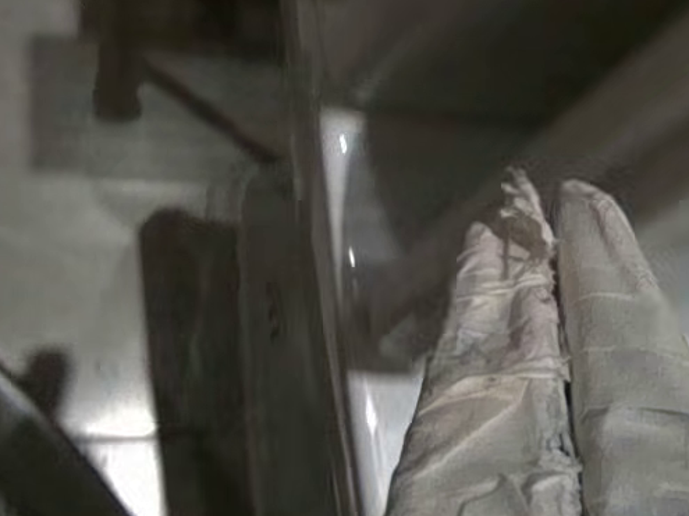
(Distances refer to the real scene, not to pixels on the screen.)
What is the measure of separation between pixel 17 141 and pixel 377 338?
0.53m

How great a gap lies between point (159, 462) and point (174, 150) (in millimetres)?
255

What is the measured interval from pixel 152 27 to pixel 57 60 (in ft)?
0.27

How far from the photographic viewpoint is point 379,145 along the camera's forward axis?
342 millimetres

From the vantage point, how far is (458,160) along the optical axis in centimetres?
35.2

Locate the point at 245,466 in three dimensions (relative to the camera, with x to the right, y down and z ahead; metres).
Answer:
(-0.077, 0.167, 0.738)

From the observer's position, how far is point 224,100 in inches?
31.21

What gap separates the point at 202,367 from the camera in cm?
74.7

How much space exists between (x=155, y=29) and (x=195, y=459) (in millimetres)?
359

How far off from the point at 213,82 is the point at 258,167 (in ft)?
0.27

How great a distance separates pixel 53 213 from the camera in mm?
750

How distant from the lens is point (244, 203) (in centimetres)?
77.8

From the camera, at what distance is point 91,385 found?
0.72 metres

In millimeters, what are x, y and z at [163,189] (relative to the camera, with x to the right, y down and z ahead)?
(-146, -56, 772)

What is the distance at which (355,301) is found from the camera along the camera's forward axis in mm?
323

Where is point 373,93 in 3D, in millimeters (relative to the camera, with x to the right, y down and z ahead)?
(12, -60, 332)

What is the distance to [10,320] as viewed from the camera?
0.72 metres

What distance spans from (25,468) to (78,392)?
0.30m
